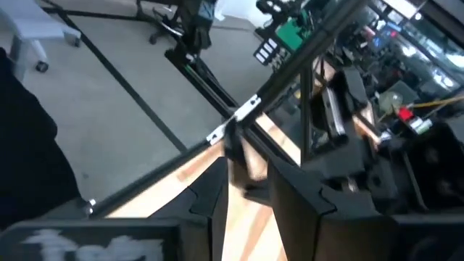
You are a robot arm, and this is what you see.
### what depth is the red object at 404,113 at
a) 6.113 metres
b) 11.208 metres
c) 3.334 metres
c

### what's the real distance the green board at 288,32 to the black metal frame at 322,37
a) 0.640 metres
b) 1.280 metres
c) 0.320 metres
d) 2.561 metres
b

